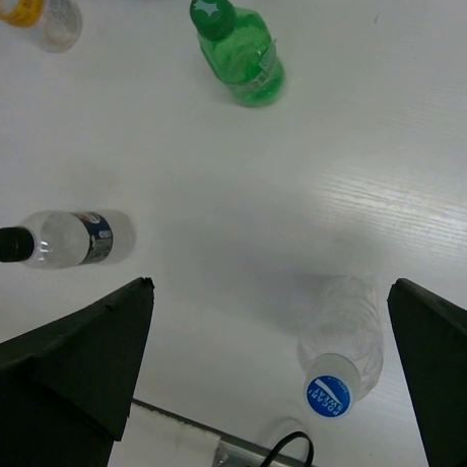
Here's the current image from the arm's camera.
Q1. If a tool sweeps the green bottle at (237, 43) leftward in the camera image, does the green bottle at (237, 43) get closer to the blue-capped bottle at (341, 340)?
A. yes
B. no
A1. B

Q2. Between the claim that the green bottle at (237, 43) is further left than the blue-capped bottle at (341, 340) and the claim that the blue-capped bottle at (341, 340) is further left than the green bottle at (237, 43), which is mistaken, the first claim or the second claim?
A. the first claim
B. the second claim
A2. B

